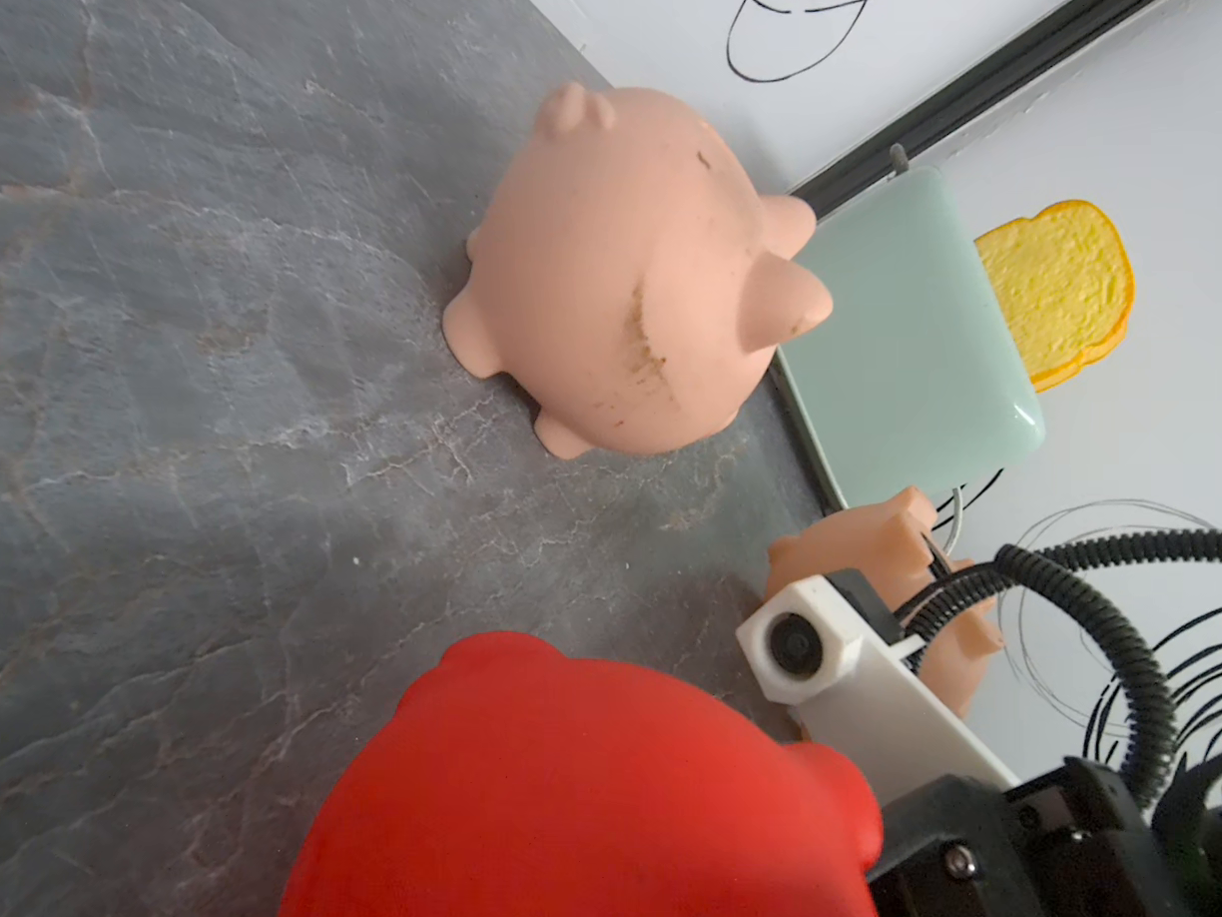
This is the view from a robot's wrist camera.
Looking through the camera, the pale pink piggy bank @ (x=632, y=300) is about 0.204 m away.
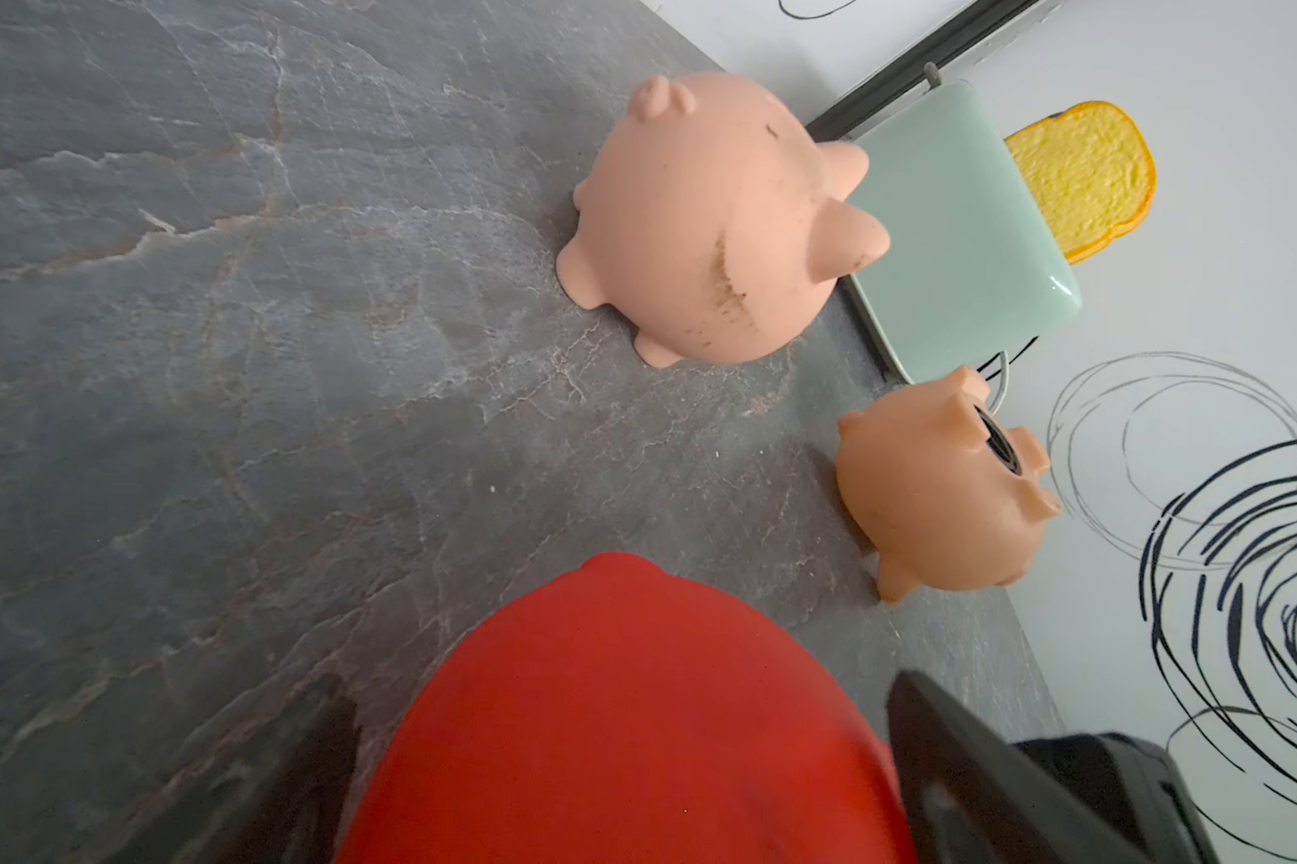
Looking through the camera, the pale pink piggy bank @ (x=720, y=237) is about 0.202 m away.
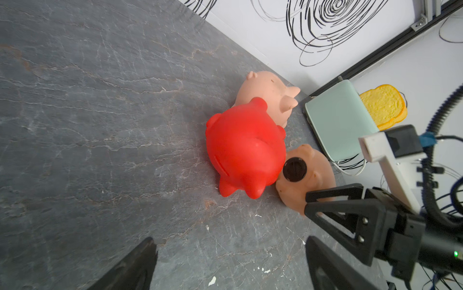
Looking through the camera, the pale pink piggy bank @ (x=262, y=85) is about 0.286 m away.
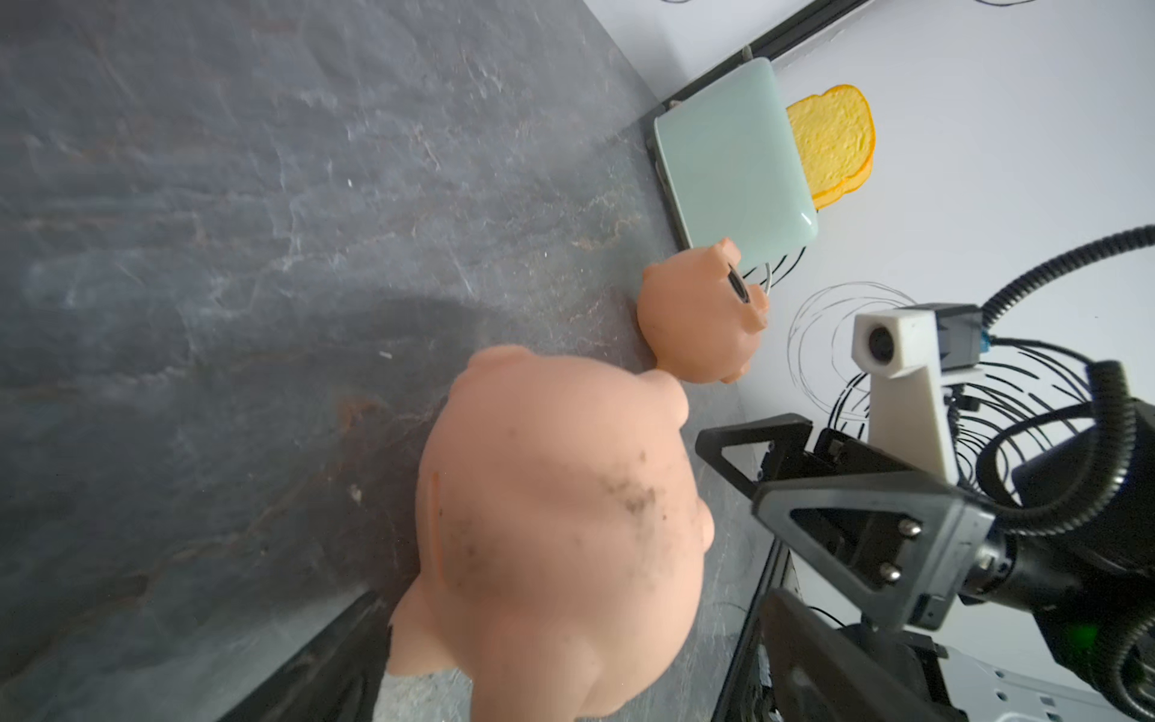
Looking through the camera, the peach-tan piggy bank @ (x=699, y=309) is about 0.331 m away.
